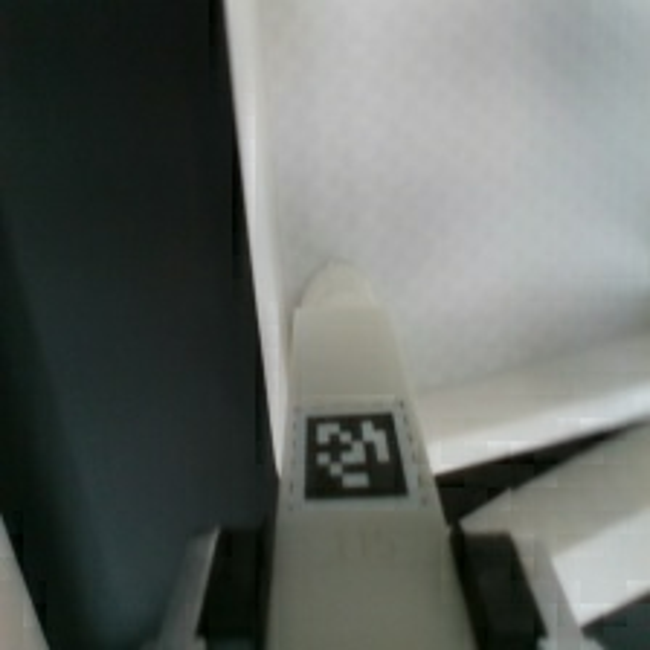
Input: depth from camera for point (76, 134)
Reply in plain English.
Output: Looks like 167 mm.
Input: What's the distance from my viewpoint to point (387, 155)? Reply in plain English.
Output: Approximately 173 mm.
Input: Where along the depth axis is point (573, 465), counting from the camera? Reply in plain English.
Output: Estimated at 160 mm.
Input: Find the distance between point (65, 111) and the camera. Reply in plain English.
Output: It's 166 mm away.
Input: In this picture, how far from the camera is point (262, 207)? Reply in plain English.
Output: That's 146 mm.
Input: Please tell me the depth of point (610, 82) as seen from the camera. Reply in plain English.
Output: Approximately 169 mm.
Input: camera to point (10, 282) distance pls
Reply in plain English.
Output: 175 mm or so.
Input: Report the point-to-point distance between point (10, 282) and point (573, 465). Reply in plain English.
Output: Straight line: 210 mm.
